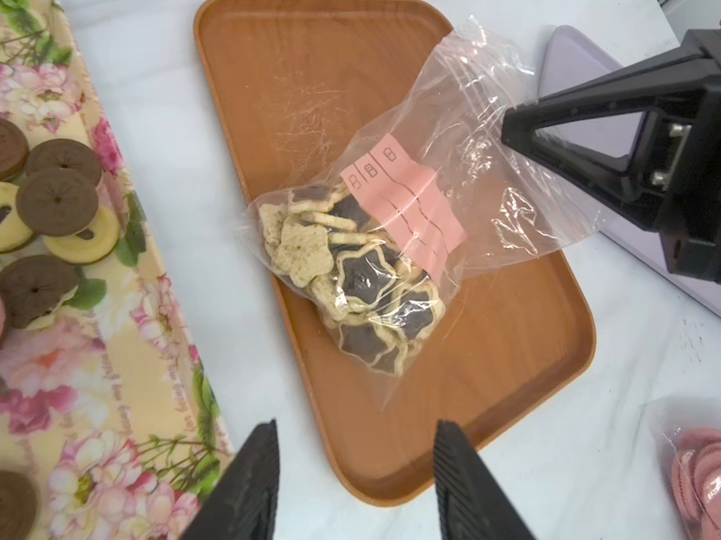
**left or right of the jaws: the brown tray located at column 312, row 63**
Left.

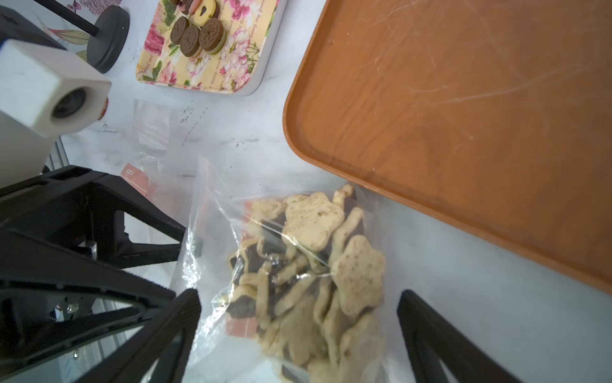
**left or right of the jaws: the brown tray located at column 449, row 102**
Right.

